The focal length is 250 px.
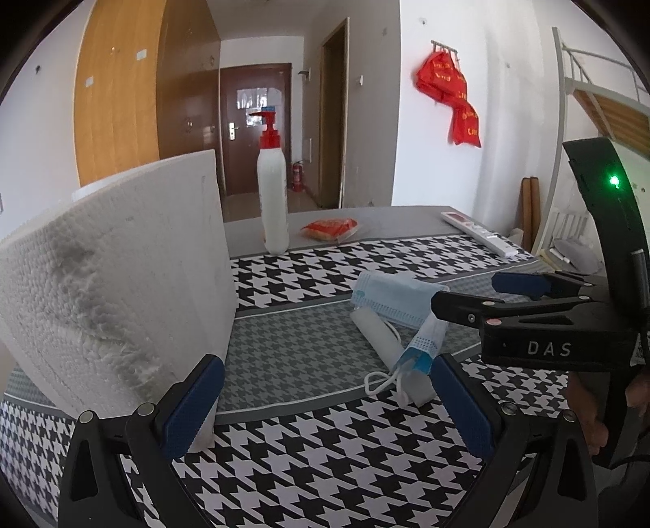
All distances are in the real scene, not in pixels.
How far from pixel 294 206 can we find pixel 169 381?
2.990 meters

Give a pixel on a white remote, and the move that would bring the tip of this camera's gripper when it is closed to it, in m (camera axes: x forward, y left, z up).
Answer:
(479, 234), offset (0.273, -0.289, 0.126)

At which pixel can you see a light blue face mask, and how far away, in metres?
(392, 303), 0.231 metres

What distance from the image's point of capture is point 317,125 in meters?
2.439

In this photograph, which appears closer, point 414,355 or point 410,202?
point 414,355

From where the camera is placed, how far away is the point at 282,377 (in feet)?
0.610

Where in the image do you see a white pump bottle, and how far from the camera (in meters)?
(274, 203), 0.309 meters

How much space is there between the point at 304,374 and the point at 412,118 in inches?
55.82

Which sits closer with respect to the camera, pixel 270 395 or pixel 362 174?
pixel 270 395

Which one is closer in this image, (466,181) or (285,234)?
(285,234)

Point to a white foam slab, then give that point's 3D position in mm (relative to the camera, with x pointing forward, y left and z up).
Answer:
(122, 276), at (70, 76, 2)

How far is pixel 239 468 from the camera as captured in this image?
0.396 ft

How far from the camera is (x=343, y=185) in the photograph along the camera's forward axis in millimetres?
2057

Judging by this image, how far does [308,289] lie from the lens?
11.17 inches

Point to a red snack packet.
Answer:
(331, 228)

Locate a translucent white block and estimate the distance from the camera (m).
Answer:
[380, 337], 0.206 m

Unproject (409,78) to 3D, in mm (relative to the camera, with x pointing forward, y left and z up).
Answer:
(957, -445, 1099)

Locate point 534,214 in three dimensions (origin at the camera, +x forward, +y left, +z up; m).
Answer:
(1.604, -1.860, 0.609)

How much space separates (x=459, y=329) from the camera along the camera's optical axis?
8.99 inches

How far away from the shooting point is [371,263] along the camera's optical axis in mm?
335

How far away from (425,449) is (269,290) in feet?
0.736

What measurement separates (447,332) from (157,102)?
1497 millimetres

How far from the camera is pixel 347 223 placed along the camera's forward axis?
0.384 m
